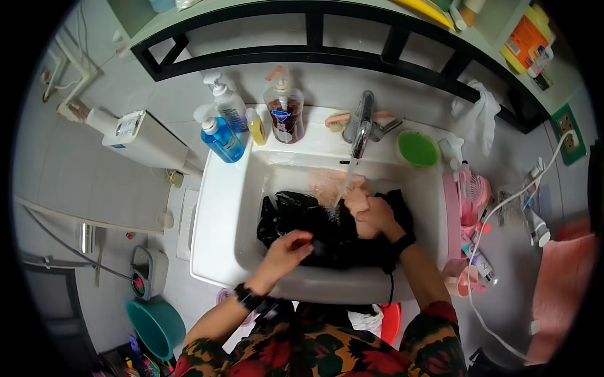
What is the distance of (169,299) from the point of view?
3.454 feet

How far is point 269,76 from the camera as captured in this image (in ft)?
0.922

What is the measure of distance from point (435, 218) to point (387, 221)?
0.196 meters

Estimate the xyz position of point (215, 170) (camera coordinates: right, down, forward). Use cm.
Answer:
(-25.3, -4.7, 48.2)

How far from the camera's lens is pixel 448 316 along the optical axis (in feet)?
0.669

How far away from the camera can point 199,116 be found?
314mm

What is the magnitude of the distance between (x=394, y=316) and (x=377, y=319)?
0.277 feet

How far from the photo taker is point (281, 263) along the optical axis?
31.0 centimetres

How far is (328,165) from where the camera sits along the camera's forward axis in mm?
553

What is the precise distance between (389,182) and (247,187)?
0.433 metres

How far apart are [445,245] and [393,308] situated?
1.634 feet

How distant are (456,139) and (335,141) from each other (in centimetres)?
42.3

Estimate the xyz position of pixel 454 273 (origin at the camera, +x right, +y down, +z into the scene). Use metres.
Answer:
(0.371, 0.220, 0.352)

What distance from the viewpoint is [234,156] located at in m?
0.458

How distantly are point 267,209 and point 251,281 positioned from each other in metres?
0.267

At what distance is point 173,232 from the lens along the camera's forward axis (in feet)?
4.087

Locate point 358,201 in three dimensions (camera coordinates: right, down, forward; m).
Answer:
(0.127, 0.035, 0.486)

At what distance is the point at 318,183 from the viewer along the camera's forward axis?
1.884 feet
